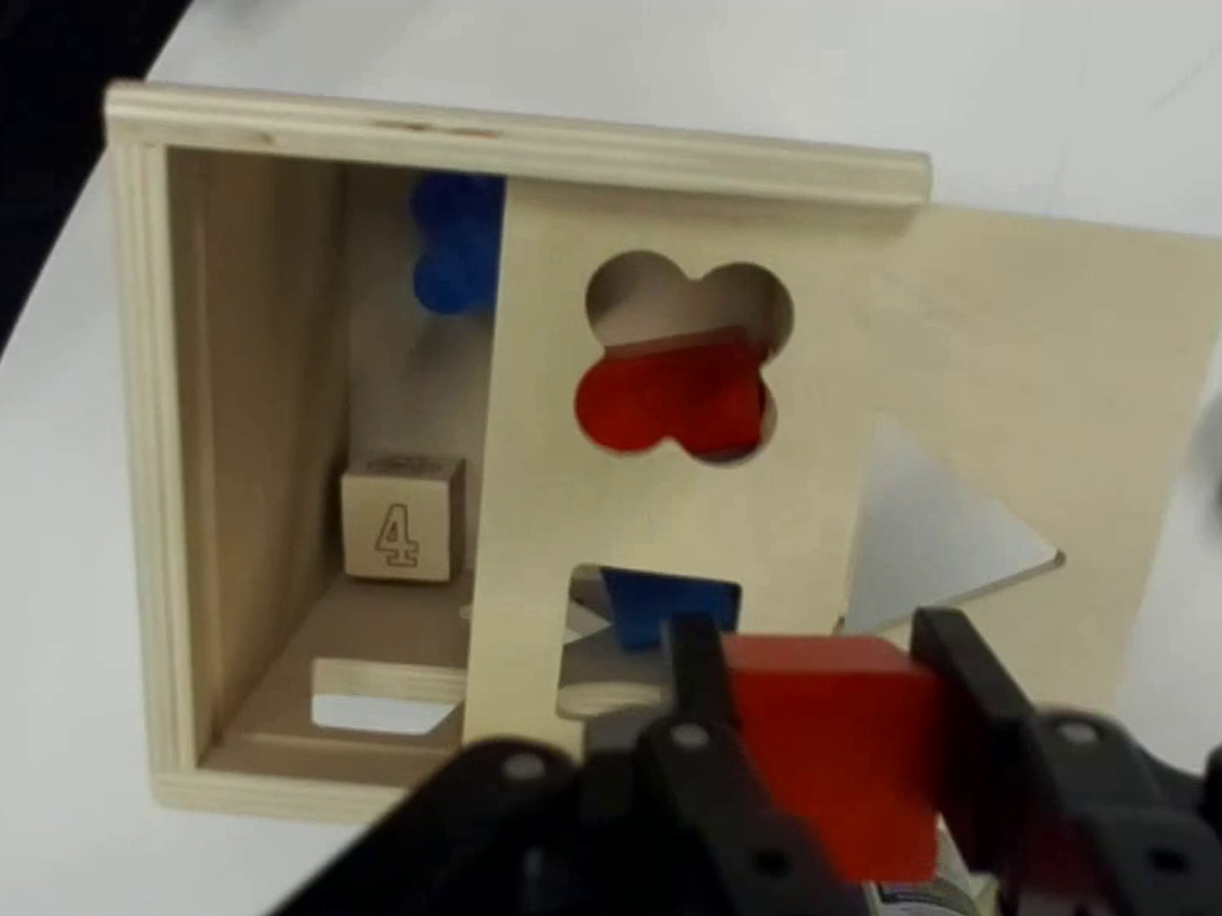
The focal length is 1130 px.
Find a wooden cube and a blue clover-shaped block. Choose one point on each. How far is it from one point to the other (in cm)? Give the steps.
Wooden cube: at (400, 516), depth: about 32.2 cm
Blue clover-shaped block: at (454, 238), depth: about 28.1 cm
Difference in the image plane: about 7.1 cm
Depth difference = 32.2 - 28.1 = 4.1 cm
Total distance = sqrt(difference in the image plane^2 + depth difference^2) = sqrt(7.1^2 + 4.1^2) = 8.2 cm
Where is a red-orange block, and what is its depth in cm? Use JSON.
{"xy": [838, 757], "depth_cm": 15.3}
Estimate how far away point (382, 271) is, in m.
0.33
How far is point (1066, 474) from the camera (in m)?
0.22
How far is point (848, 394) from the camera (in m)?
0.22
